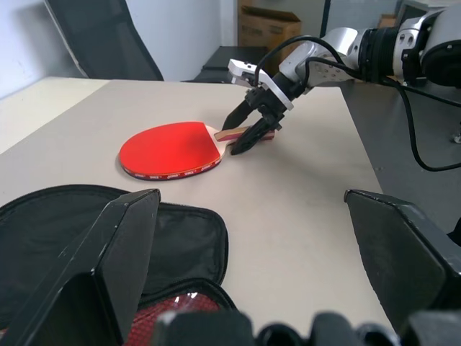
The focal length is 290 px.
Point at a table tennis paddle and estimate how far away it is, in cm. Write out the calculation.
Location: (176, 151)
Opposite edges: (120, 159), (231, 143)
Apparent size = sqrt((231 - 120)^2 + (159 - 143)^2) = 112 px
Real size: about 17.3 cm
Depth = focal length * real size / apparent size = 290 * 17.3 / 112 = 44.8 cm
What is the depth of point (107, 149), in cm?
46.9
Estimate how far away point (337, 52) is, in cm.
35.2
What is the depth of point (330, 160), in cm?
42.1
